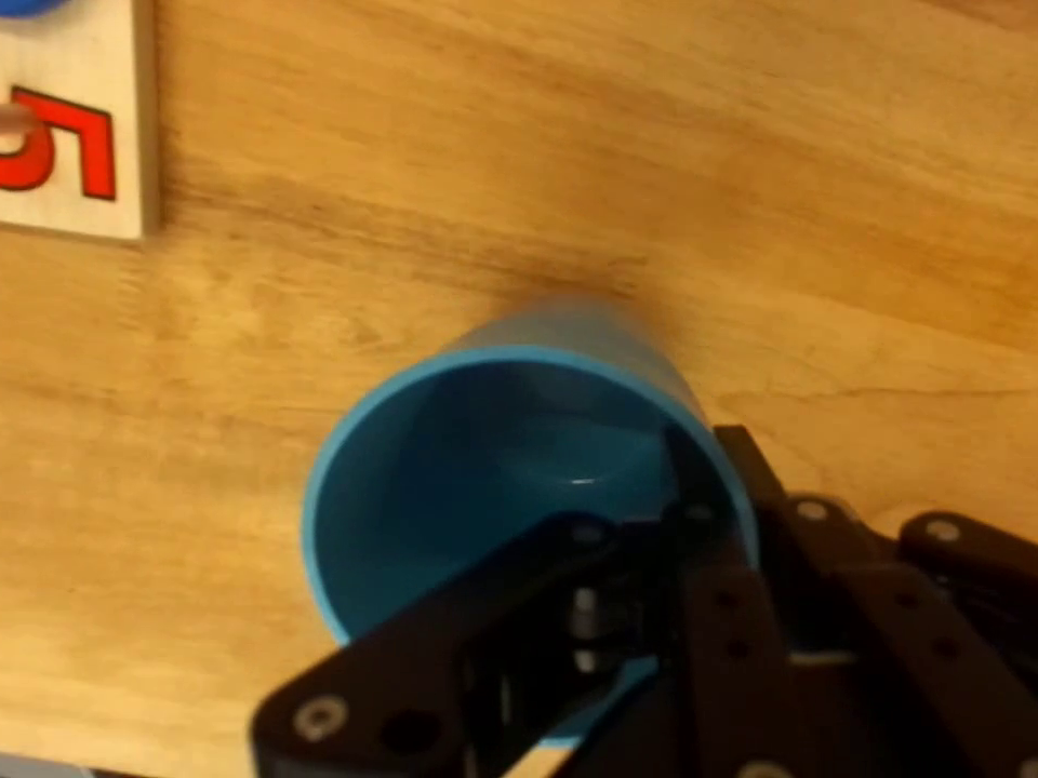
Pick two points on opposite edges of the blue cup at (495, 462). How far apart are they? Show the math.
True span ≈ 6.8 cm
Edge pixels: (305, 502), (703, 420)
Apparent span = √((703 - 305)² + (502 - 420)²) = 406 px
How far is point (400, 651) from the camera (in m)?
0.093
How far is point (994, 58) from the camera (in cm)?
20.1
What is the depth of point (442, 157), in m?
0.208
